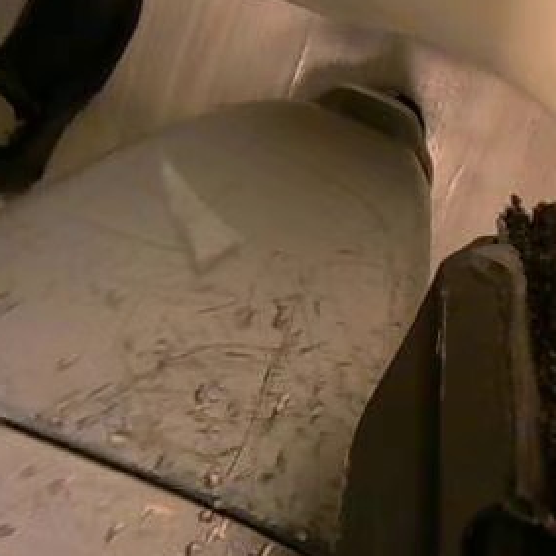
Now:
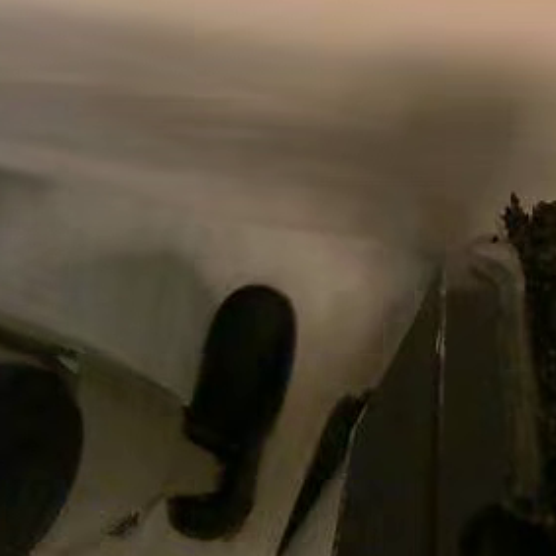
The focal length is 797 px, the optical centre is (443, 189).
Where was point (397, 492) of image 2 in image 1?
on the gripper
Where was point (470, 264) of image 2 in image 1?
on the gripper
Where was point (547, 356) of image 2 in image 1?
on the gripper
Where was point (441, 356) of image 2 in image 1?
on the gripper
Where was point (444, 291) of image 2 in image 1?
on the gripper
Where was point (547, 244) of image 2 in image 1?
on the gripper
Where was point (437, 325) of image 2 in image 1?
on the gripper
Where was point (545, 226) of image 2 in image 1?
on the gripper
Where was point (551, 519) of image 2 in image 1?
on the gripper
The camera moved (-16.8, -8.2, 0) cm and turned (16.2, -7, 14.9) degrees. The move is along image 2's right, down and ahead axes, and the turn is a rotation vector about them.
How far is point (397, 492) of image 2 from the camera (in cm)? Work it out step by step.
Match in image 1: it moves with the camera, so can't triangulate
Depth by eye ~ 6.4 cm
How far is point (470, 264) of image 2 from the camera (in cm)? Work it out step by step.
Match in image 1: it moves with the camera, so can't triangulate
Depth by eye ~ 8.6 cm
